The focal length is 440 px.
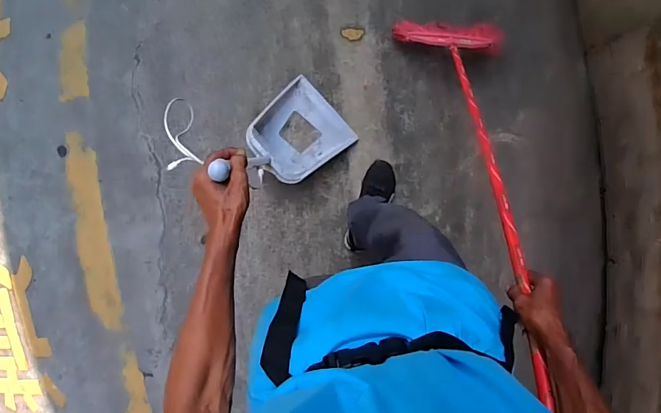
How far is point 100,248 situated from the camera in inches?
52.99

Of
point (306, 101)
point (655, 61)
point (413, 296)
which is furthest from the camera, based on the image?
point (306, 101)

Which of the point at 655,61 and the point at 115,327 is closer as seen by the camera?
the point at 655,61

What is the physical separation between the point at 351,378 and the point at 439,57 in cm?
119.8

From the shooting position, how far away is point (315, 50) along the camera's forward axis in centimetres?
133.7

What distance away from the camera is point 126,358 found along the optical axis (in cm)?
135.4

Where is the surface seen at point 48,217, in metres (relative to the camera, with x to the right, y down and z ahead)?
(-1.009, 0.013, 1.341)

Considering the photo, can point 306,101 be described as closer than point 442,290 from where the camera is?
No

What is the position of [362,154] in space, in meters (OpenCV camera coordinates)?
(0.098, -0.159, 1.339)

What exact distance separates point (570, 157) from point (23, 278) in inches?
79.33

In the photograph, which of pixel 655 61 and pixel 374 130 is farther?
pixel 374 130

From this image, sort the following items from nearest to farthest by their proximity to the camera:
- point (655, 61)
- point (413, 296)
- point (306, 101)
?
point (413, 296), point (655, 61), point (306, 101)

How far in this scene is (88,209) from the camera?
1336 mm

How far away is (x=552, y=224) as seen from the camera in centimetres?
131.5

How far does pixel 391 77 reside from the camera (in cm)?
133.5

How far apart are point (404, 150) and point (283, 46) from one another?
49.7 cm

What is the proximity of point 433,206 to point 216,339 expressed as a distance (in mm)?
994

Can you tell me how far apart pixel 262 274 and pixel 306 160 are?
1.268 feet

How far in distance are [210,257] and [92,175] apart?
3.502 feet

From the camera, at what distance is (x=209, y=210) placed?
0.546 m

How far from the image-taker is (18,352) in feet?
4.512

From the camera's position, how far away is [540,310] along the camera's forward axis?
1.743 feet

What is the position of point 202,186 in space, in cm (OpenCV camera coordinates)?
(-16.4, -2.8, 54.8)
